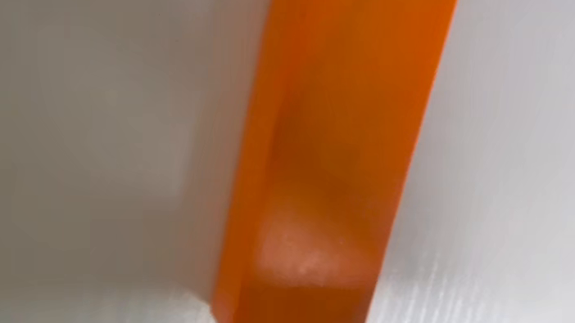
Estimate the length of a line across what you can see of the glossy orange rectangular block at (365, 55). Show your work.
Actual span ~ 3.1 cm
Opposite edges: (261, 34), (437, 71)
Apparent span = sqrt((437 - 261)**2 + (71 - 34)**2) = 180 px
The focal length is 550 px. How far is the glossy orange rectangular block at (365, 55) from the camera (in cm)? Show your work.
Distance = focal length * actual span / apparent span = 550 * 3.1 / 180 = 9.5 cm
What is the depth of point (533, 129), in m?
0.13
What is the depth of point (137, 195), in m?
0.09
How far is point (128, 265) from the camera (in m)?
0.10
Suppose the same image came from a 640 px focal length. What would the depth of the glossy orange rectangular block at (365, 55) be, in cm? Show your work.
Distance = focal length * actual span / apparent span = 640 * 3.1 / 180 = 11.0 cm
